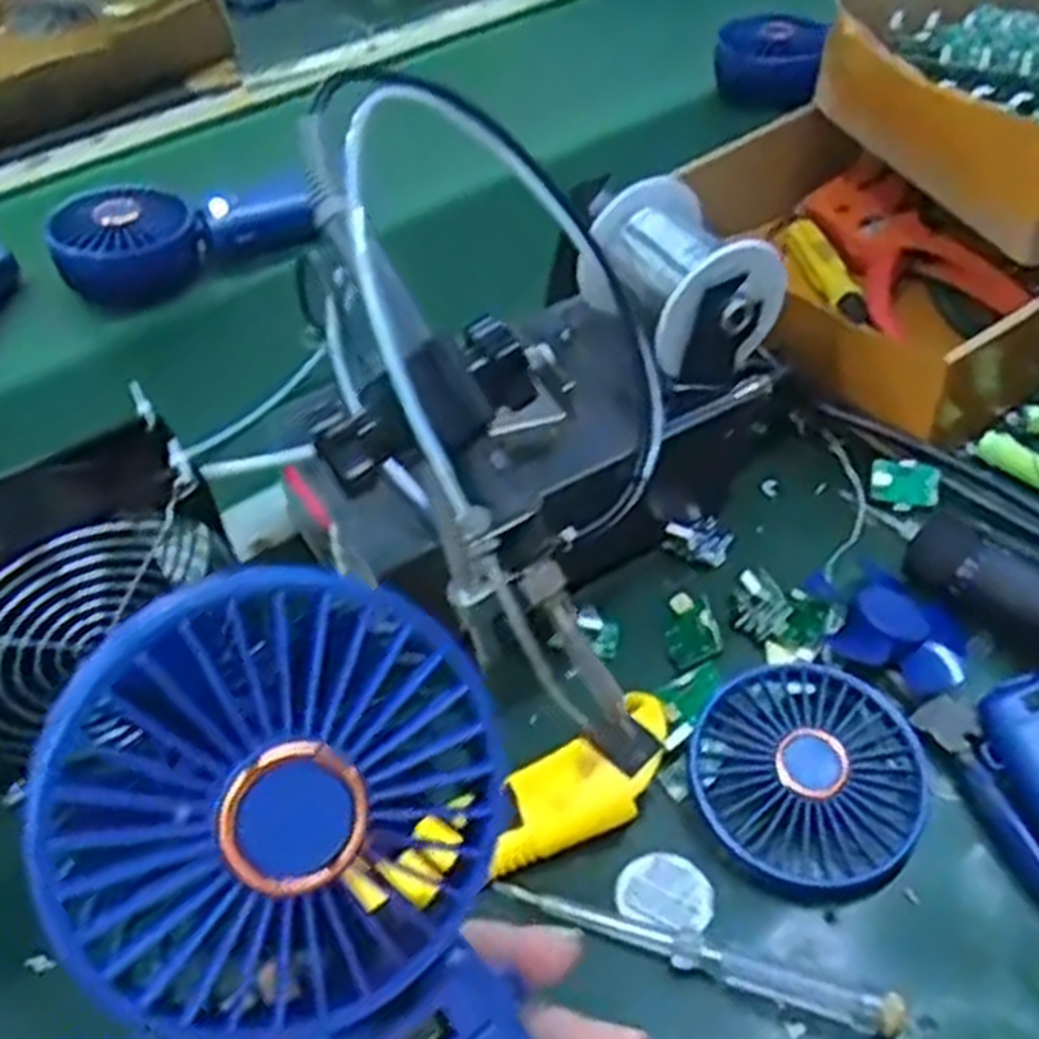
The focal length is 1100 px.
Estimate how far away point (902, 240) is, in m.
0.615
